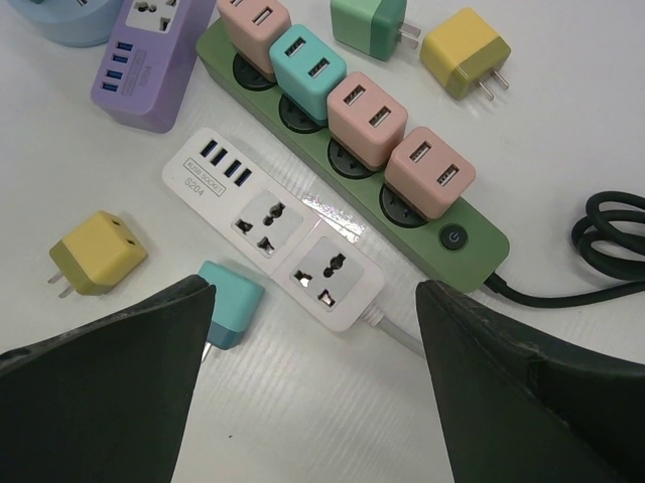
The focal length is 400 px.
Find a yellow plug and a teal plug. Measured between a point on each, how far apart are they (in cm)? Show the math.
Yellow plug: at (99, 252), depth ≈ 25.7 cm
Teal plug: at (370, 25), depth ≈ 25.4 cm
Difference across the image ≈ 22.9 cm
Depth difference = 25.7 − 25.4 = 0.3 cm
Straight-line distance = √(difference across the image² + depth difference²) = √(22.9² + 0.3²) = 22.9 cm
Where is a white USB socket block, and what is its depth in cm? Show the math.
Pixel: (269, 225)
Edge pixels: (180, 150), (366, 308)
Size in the image = √((366 − 180)² + (308 − 150)²) = 244 px
Actual size ≈ 15.6 cm
Distance from the camera = focal length × actual size ÷ size in the image = 400 × 15.6 ÷ 244 = 25.6 cm
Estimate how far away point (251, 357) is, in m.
0.264
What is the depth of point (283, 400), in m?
0.258
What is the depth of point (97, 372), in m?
0.075
